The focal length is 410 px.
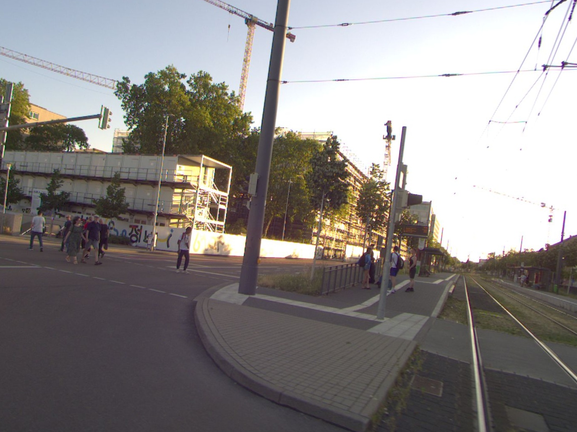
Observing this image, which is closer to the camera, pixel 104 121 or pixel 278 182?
pixel 104 121

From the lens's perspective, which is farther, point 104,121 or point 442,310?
point 104,121

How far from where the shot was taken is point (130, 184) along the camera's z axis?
4066cm

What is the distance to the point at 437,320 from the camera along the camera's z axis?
11.6 metres

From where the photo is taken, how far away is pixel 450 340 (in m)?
8.76

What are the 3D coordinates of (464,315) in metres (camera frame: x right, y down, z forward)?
(6.13, 3.39, 14.80)

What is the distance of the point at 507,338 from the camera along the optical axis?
33.6 feet

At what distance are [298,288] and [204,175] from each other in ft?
98.9

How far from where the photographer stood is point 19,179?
4958cm

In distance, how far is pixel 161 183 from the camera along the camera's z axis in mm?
38639

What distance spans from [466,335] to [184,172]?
3392 centimetres

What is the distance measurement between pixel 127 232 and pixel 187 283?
2767 centimetres

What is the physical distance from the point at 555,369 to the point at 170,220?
114ft

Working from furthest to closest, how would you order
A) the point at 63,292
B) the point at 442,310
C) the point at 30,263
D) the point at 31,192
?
the point at 31,192, the point at 442,310, the point at 30,263, the point at 63,292

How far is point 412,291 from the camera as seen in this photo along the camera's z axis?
17439 mm

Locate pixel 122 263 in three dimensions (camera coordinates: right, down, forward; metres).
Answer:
(-7.54, 2.06, 18.24)

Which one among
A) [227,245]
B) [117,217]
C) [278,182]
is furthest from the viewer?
[278,182]

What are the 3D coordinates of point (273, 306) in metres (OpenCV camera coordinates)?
(-0.37, 2.17, 10.16)

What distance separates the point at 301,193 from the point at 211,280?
43.0 m

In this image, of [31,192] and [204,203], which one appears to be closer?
[204,203]

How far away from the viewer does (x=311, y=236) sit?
2652 inches

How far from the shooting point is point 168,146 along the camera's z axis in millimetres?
56273

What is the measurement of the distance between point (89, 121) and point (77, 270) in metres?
6.63
